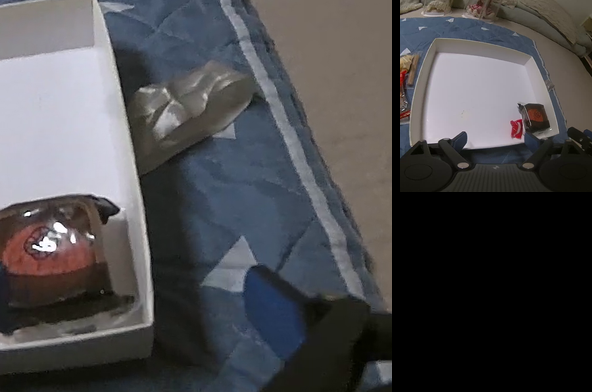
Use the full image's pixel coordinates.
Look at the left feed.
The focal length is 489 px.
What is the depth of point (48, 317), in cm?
23.4
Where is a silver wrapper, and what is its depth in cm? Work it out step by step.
Position in the image: (185, 111)
Edge pixels: (170, 80), (204, 139)
Size in the image = sqrt((204 - 170)^2 + (139 - 80)^2) = 68 px
Real size ≈ 5.0 cm
Distance from the camera = focal length * real size / size in the image = 489 * 5.0 / 68 = 36.0 cm
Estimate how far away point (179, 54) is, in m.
0.41
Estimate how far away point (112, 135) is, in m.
0.35
